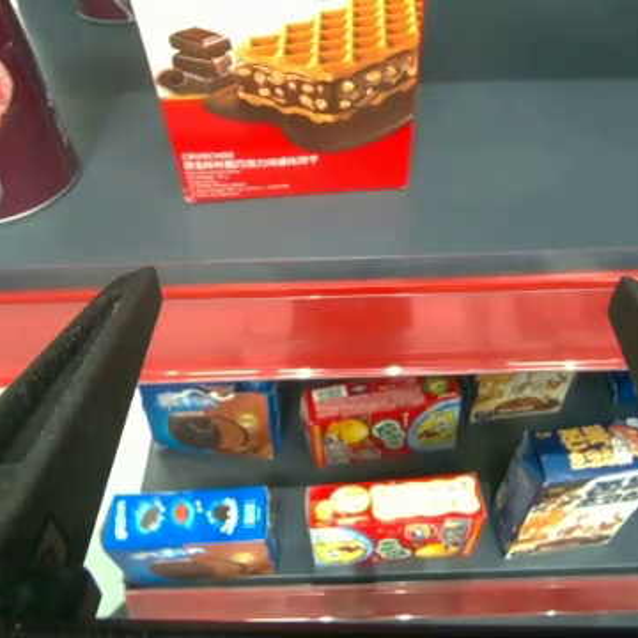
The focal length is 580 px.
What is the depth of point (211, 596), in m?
0.522
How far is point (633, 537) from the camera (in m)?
0.532
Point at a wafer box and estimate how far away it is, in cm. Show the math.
Position in the image: (286, 77)
Edges: (162, 101), (415, 101)
Size in pixels = 415 - 162 = 253 px
Real size: about 9.5 cm
Depth = focal length * real size / size in pixels = 580 * 9.5 / 253 = 21.8 cm
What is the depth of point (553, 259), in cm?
22.5
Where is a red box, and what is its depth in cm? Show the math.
Position in the image: (387, 520)
Edges: (309, 527), (484, 513)
Size in pixels = sqrt((484 - 309)^2 + (527 - 513)^2) = 176 px
Real size: about 14.4 cm
Depth = focal length * real size / size in pixels = 580 * 14.4 / 176 = 47.5 cm
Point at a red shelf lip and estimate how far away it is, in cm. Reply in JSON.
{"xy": [509, 321], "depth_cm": 22.9}
